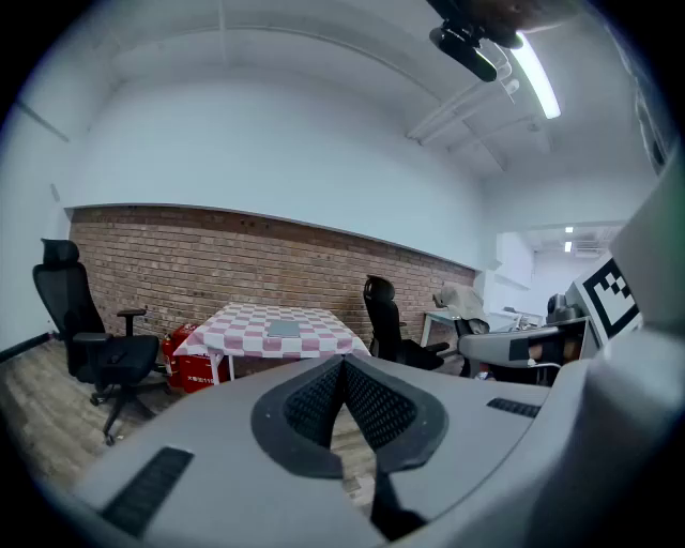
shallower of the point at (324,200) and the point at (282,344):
the point at (282,344)
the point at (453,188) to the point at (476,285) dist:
1.6 m
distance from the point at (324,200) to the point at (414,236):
1.0 m
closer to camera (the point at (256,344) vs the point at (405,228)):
the point at (256,344)
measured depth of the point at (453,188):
1.8 m
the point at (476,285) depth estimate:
2.2 m
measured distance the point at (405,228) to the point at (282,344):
1.4 m
